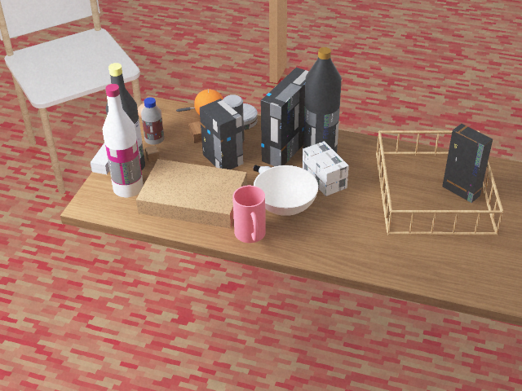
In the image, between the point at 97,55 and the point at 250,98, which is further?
the point at 250,98

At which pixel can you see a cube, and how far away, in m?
(152, 153), 2.093 m

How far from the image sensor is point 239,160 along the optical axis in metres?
2.08

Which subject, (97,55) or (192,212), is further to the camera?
(97,55)

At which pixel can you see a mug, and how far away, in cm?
(249, 217), 183.0 cm

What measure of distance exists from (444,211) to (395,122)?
1885 millimetres

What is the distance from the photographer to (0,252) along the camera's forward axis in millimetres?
3100

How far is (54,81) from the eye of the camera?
314.8 centimetres

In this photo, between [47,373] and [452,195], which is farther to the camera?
[47,373]

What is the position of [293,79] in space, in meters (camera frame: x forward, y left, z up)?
(2.042, -0.081, 0.292)

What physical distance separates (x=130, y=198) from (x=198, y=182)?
179 mm

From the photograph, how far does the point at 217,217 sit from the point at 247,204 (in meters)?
0.08

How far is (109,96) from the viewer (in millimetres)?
1837

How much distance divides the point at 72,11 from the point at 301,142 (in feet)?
5.26

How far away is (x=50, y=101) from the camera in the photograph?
10.019 ft

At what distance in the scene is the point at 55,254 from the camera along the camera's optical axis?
3.09m

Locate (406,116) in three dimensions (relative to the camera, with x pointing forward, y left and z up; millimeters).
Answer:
(3719, -667, 364)

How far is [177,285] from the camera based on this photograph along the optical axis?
9.723 ft

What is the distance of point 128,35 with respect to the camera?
168.71 inches
